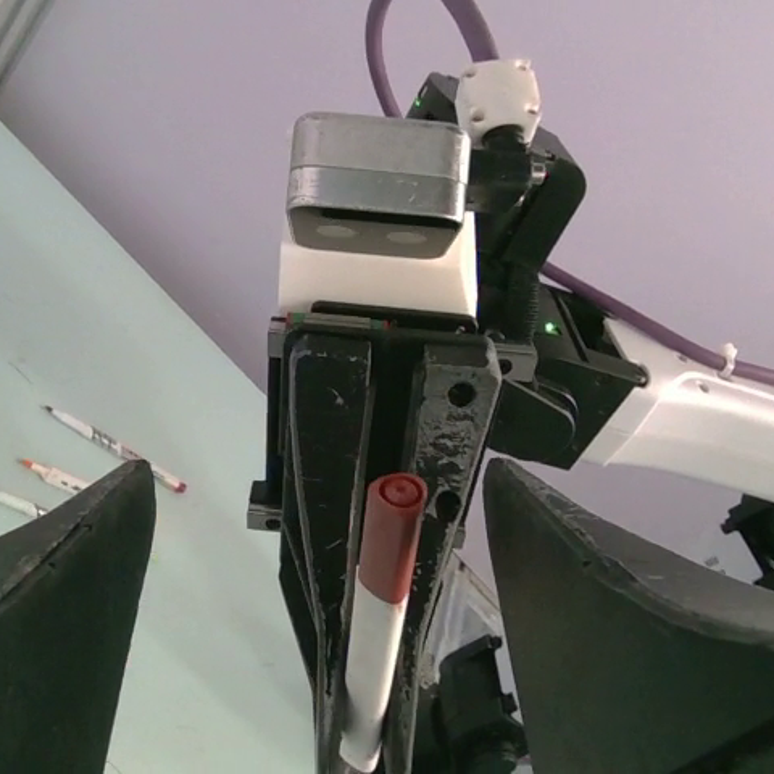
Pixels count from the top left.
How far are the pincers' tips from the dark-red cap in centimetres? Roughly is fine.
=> 2 centimeters.
